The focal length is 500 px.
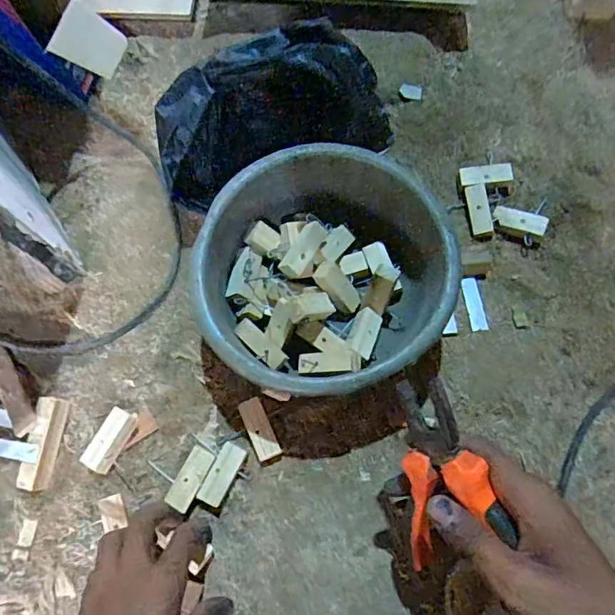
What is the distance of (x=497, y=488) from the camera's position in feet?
0.96

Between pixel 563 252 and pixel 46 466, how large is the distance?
0.52 metres

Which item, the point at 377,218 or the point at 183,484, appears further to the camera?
the point at 377,218

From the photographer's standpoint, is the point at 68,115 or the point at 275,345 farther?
the point at 68,115

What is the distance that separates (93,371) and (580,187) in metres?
0.51

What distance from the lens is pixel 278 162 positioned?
16.69 inches

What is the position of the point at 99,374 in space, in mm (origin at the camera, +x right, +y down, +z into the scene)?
(-190, 61, 453)

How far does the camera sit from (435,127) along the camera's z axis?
0.52 meters

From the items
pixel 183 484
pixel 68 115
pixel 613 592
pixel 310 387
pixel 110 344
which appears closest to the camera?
pixel 613 592

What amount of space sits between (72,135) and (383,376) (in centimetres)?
41.0

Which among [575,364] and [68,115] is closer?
[575,364]

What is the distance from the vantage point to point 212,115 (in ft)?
1.44

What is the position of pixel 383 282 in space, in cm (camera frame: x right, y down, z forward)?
(6.7, -2.2, 44.0)

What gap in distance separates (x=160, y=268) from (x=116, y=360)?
0.321 feet

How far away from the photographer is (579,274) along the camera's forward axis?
0.48 m

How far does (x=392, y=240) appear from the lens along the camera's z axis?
18.53 inches

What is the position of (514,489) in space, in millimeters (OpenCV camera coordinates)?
(121, 107, 290)

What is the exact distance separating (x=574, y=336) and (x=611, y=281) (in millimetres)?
71

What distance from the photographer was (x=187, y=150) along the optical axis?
0.45m

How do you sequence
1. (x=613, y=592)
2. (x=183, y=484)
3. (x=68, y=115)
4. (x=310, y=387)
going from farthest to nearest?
1. (x=68, y=115)
2. (x=183, y=484)
3. (x=310, y=387)
4. (x=613, y=592)

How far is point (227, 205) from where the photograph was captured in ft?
1.36

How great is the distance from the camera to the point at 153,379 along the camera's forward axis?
455 mm

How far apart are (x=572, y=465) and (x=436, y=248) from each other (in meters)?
0.21
